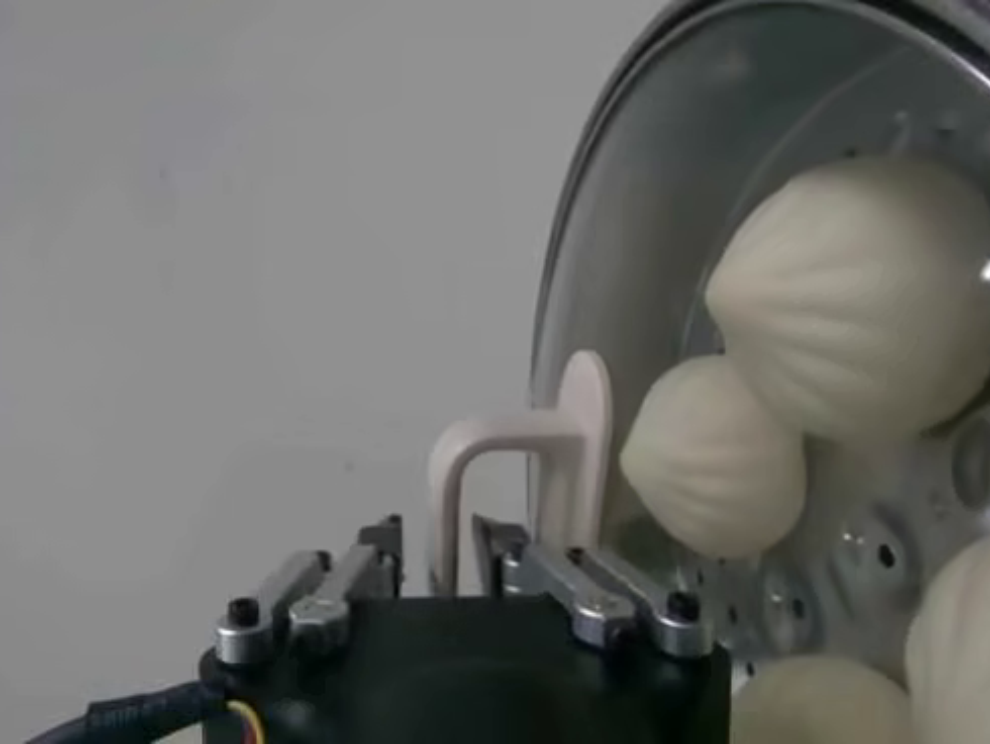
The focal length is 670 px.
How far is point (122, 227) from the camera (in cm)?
49.5
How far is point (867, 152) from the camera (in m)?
0.21
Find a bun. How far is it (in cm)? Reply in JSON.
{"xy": [857, 300], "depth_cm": 16.9}
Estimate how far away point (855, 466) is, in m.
0.23
